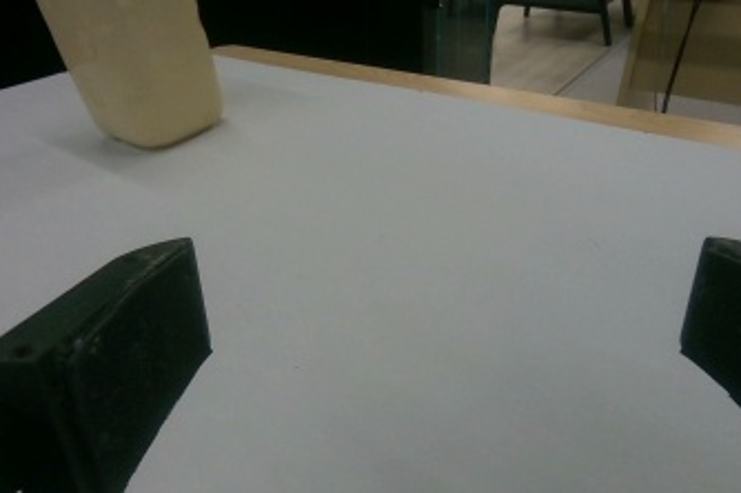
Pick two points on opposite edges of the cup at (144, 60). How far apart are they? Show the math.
Real size ≈ 10.1 cm
Opposite edges: (75, 82), (206, 42)
Size in the image = √((206 - 75)² + (82 - 42)²) = 137 px
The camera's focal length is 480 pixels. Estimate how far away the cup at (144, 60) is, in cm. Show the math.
Depth = focal length × real size / size in the image = 480 × 10.1 / 137 = 35.4 cm
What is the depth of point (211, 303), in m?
0.233
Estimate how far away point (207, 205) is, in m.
0.306
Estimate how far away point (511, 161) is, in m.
0.339
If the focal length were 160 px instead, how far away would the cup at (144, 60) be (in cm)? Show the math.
Depth = focal length × real size / size in the image = 160 × 10.1 / 137 = 11.8 cm
